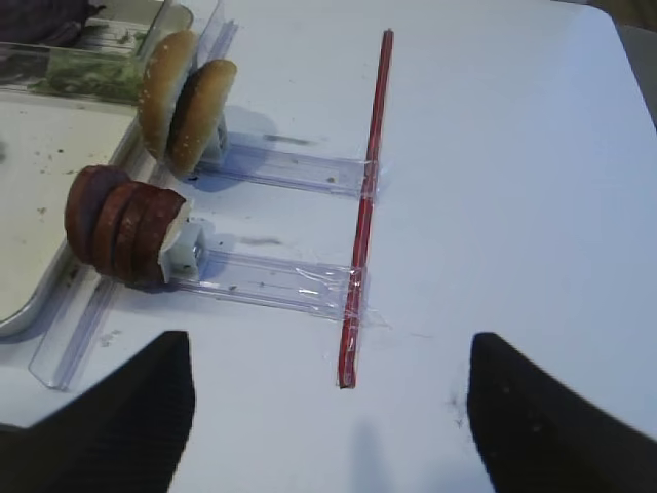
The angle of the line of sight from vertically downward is 35°.
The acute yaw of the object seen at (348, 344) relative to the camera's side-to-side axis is 82°.
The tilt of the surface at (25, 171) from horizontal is 0°.
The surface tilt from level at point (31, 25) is 22°.
